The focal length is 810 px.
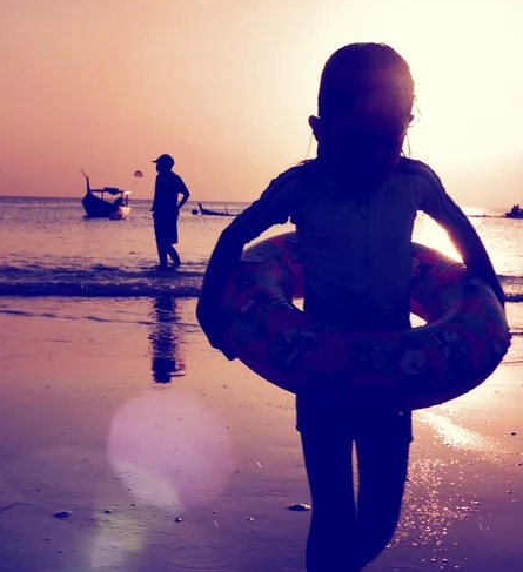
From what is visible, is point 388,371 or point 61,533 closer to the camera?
point 388,371

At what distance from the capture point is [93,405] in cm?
532

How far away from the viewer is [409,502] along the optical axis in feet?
12.3

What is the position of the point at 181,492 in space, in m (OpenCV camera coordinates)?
(-0.37, 0.97, 3.80)

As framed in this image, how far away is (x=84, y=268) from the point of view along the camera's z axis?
19318 mm

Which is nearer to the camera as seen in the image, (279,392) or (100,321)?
(279,392)

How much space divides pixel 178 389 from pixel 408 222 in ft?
12.6

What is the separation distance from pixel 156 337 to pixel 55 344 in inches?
43.5

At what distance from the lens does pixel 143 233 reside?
41579 millimetres

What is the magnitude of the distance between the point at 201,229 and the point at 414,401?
173 ft

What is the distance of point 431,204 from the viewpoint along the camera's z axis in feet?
7.90

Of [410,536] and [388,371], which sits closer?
[388,371]

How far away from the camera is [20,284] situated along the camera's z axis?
45.6ft

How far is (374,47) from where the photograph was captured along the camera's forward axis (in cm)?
218

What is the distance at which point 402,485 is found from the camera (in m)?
2.41

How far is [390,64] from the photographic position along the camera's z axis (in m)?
2.17

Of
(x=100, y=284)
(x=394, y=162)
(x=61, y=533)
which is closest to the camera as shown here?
(x=394, y=162)

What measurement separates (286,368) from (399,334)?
0.33m

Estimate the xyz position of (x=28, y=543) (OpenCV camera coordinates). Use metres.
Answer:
(-0.92, 1.01, 3.22)

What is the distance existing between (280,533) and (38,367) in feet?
11.9

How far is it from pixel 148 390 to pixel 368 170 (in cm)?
396

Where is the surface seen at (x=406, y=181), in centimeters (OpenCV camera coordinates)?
(41, -30, 231)

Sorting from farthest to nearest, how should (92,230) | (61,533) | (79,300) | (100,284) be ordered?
(92,230)
(100,284)
(79,300)
(61,533)
